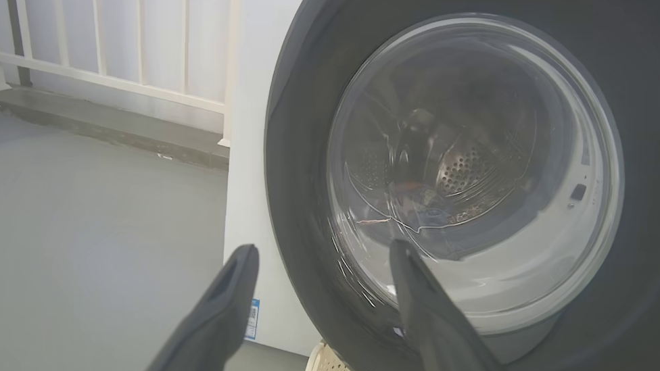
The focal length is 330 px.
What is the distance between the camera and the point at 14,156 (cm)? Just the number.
115.7
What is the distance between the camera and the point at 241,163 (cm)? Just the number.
49.8
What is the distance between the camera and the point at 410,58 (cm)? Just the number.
42.2
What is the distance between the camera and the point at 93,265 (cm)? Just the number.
77.4
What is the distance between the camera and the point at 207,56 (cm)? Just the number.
129.5
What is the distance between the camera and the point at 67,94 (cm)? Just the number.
149.6
